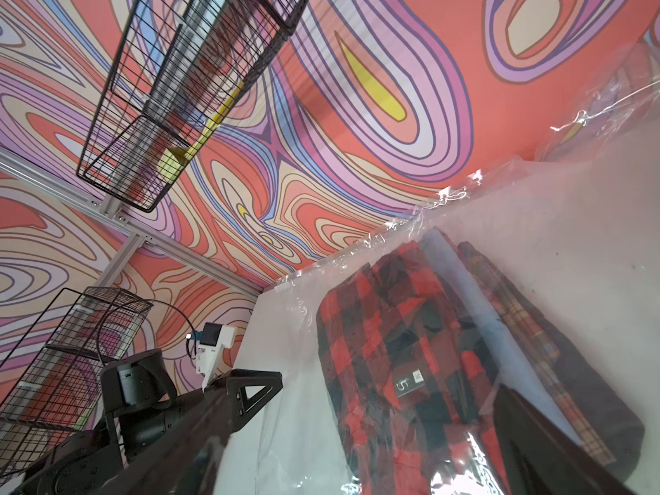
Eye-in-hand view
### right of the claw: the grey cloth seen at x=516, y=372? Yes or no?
yes

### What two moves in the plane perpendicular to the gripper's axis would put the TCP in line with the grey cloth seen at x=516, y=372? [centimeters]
right by 13.9 centimeters, down by 13.0 centimeters

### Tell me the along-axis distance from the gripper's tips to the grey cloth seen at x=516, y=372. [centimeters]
12.5 centimeters

